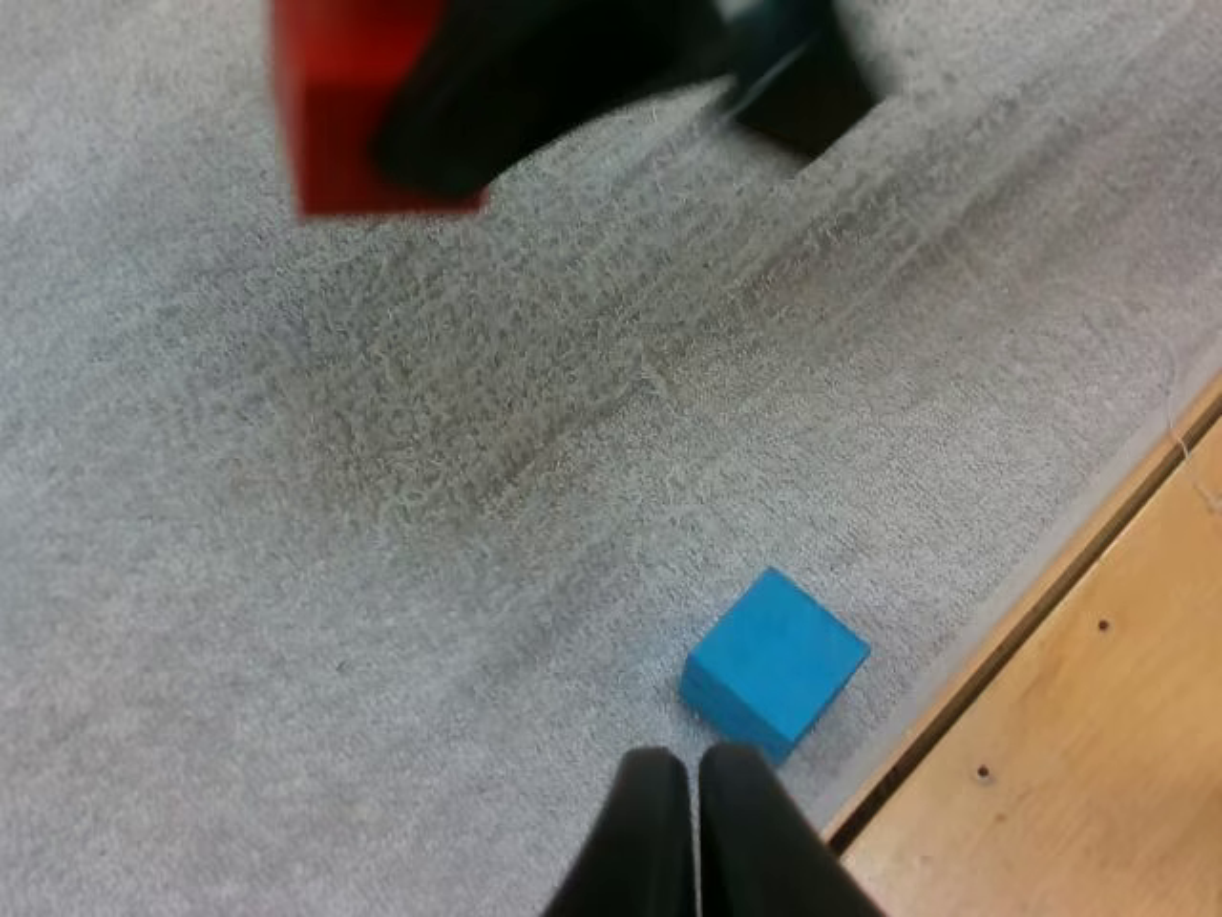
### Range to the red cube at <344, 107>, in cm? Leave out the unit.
21.5

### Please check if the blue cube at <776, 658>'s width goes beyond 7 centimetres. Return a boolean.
False

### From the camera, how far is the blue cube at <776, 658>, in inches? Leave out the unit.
13.3

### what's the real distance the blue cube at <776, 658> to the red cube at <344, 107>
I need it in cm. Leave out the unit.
19.7

